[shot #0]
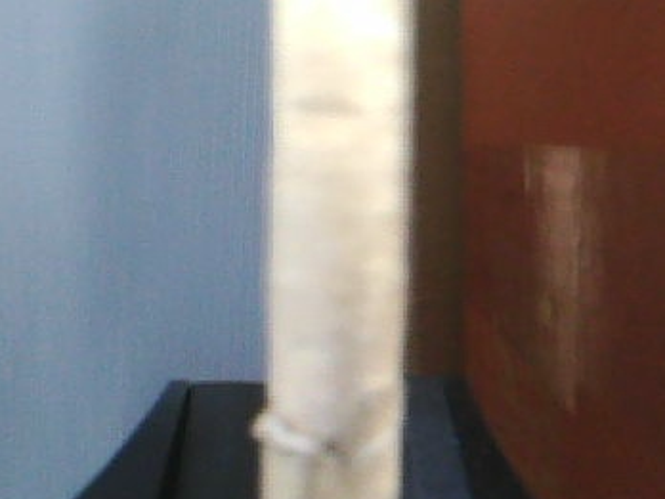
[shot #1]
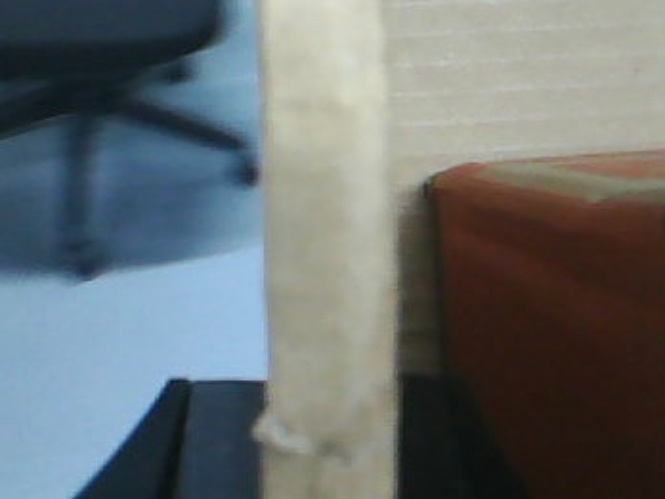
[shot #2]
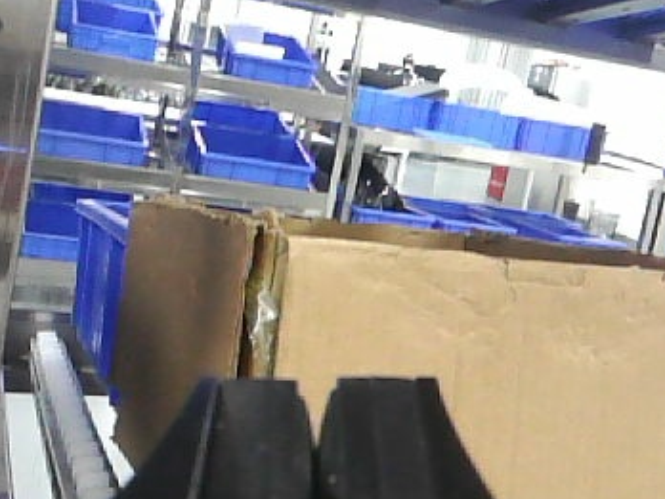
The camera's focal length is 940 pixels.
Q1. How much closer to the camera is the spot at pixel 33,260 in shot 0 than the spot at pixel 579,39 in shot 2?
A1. 76.3 cm

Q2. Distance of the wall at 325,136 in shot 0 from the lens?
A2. ~7.5 cm

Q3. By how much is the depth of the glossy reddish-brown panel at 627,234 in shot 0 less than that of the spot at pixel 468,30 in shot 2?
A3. 95.9 cm

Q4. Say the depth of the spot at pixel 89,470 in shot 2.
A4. ~65.7 cm

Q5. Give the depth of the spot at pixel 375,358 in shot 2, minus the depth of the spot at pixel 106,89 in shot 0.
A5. 16.5 cm

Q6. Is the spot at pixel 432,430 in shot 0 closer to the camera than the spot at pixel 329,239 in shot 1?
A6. No

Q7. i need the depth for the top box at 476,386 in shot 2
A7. ~54.5 cm

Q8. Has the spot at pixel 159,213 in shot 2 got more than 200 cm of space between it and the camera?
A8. No

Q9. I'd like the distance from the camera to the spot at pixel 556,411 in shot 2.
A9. ~56.8 cm

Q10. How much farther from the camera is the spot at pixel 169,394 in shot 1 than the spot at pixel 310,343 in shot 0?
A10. 2.9 cm

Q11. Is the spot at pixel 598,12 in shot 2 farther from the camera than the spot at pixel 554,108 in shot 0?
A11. Yes

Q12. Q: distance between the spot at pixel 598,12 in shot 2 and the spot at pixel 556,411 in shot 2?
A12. ~62.7 cm

